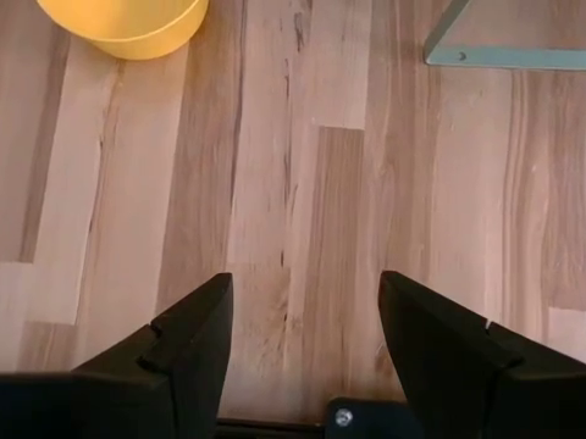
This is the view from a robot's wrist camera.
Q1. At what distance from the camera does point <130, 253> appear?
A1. 10.4 inches

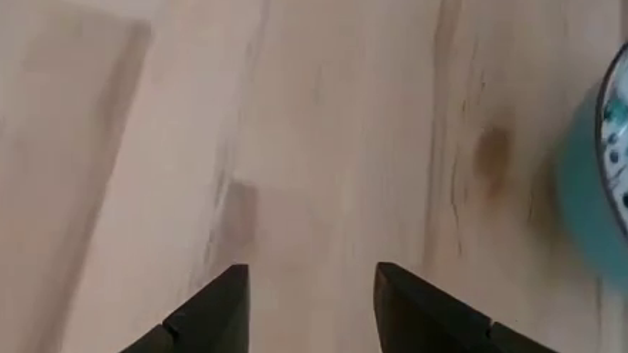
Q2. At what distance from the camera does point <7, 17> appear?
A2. 6.9 inches

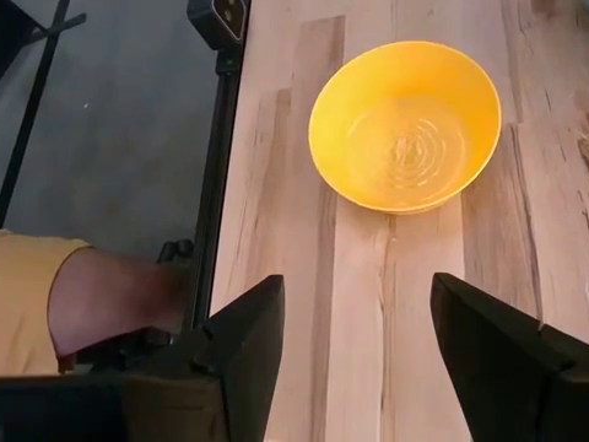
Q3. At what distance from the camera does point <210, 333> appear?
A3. 2.9 inches

